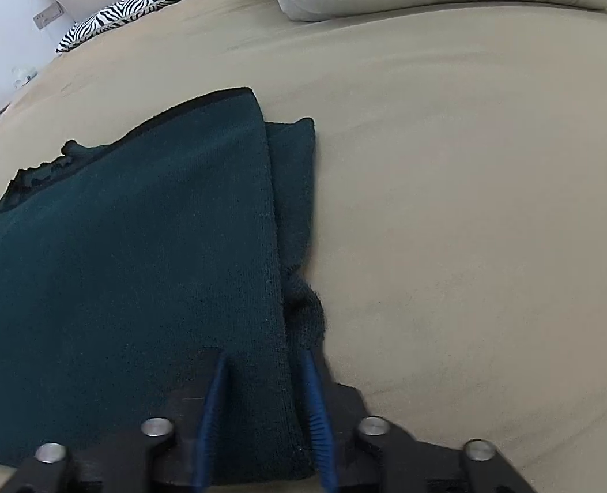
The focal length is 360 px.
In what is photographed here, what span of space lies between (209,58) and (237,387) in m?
0.424

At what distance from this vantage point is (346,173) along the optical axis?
21.6cm

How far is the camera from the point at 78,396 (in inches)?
5.69

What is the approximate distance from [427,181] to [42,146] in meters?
0.491

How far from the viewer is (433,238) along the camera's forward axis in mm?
175

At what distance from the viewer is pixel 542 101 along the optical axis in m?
0.230

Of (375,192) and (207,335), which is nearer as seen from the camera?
(207,335)

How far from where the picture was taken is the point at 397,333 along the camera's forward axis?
14.9 cm

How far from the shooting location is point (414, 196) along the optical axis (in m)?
0.195

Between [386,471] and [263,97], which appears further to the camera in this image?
[263,97]

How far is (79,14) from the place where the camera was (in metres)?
1.202

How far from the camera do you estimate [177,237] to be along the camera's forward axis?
7.61 inches

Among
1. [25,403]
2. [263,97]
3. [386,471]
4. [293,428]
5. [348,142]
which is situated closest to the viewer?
[386,471]

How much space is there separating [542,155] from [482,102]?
0.228ft

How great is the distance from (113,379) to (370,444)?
133 millimetres

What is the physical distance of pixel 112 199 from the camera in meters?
0.230

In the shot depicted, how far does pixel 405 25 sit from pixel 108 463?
17.61 inches

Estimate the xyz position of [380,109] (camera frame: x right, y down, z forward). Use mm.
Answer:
(60, -103, 254)

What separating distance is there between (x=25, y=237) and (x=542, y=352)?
36.2cm

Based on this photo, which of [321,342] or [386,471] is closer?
[386,471]

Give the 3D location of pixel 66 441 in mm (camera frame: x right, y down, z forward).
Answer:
(-117, 96, 131)

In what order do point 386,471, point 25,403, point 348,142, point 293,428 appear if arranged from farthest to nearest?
point 348,142 > point 25,403 > point 293,428 > point 386,471

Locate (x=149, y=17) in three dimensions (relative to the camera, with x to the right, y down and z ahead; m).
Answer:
(-0.440, -0.712, 0.860)
